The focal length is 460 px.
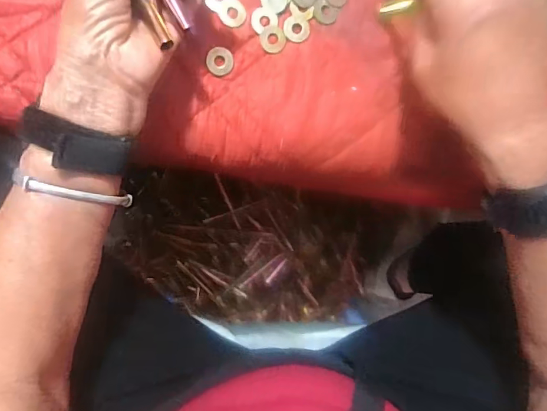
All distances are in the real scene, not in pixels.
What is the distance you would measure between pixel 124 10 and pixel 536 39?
0.792 feet

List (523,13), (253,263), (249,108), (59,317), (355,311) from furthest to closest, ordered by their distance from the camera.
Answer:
1. (355,311)
2. (253,263)
3. (249,108)
4. (59,317)
5. (523,13)

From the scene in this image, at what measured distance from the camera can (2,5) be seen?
0.338m

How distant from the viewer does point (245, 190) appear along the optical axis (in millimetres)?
683

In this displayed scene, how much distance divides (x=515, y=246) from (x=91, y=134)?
0.278 metres

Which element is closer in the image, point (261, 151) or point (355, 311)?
point (261, 151)

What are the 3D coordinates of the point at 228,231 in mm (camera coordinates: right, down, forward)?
(-68, 39, 691)

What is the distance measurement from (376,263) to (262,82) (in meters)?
0.522

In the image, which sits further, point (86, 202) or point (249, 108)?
point (249, 108)

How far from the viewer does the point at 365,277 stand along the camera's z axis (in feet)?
2.671

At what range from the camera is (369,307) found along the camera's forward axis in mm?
825

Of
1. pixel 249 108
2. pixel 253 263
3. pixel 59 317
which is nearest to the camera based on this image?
pixel 59 317

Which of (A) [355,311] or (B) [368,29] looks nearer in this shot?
(B) [368,29]

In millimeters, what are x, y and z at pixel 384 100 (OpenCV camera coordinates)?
(94, -89, 386)

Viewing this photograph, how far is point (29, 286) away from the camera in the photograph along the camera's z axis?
0.903 feet

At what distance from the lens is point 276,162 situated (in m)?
0.387

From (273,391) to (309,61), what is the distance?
0.930 ft

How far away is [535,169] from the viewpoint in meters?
0.261

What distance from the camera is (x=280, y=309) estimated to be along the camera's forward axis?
2.439 ft

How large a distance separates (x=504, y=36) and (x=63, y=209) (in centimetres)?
27.6

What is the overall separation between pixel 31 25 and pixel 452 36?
0.298 m

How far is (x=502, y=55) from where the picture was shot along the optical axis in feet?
0.836

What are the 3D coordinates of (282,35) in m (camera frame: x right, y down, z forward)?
(0.007, -0.139, 0.371)
